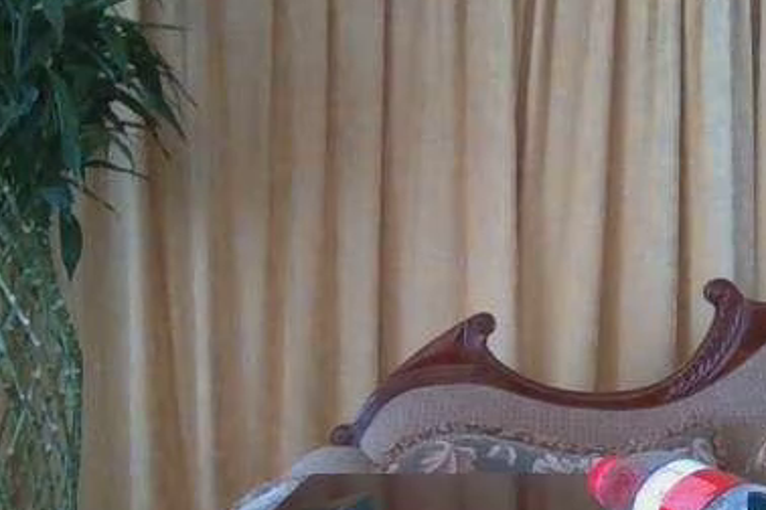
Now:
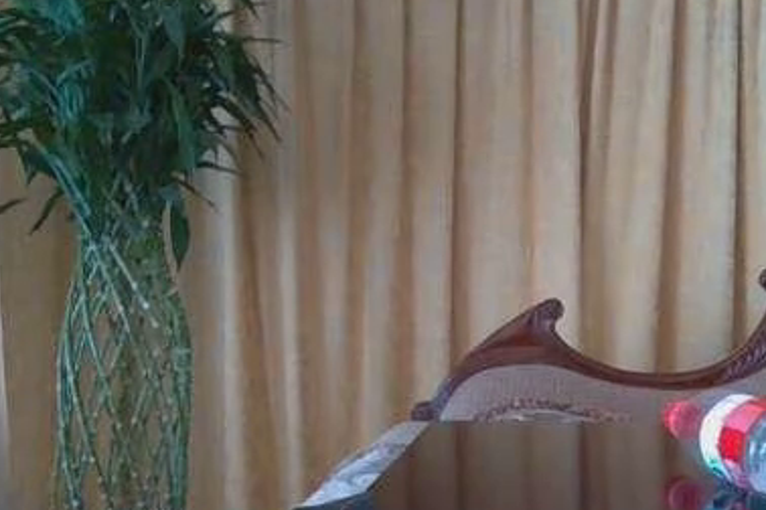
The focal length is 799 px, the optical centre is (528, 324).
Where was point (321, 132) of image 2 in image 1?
[237, 131]
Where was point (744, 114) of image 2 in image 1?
[687, 118]
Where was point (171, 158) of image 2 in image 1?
[55, 156]
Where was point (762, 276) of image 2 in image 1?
[707, 288]
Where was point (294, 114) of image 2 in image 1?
[208, 111]
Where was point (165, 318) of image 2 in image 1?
[51, 335]
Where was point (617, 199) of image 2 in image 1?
[555, 206]
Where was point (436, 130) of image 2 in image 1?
[363, 131]
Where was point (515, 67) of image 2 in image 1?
[447, 65]
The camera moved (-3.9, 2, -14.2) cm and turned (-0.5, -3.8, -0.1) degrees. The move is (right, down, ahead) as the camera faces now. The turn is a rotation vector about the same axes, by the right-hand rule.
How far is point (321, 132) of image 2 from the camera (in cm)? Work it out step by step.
Same point in image 1: (237, 131)
Lens distortion: small
Corrected for the turn = (237, 131) rotated by (0.5, 3.8, 0.1) degrees = (295, 127)
Disparity in x = 295 - 321 = -26 px
Pixels from centre = 295 - 528 = -233 px
Depth = (focal length * move right - pixels from centre * move ahead) / disparity = (799 * (-3.9) - (-233) * (-14.2)) / (-26) = (-3116.1 - 3308.6) / (-26) = -6424.7 / (-26) = 247.1 cm
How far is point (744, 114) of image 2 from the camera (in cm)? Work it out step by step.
Same point in image 1: (687, 118)
Lens distortion: small
Corrected for the turn = (687, 118) rotated by (0.5, 3.8, 0.1) degrees = (744, 108)
Disparity in y = 108 - 114 = -6 px, too small to triangulate
Depth ≈ 241.8 cm
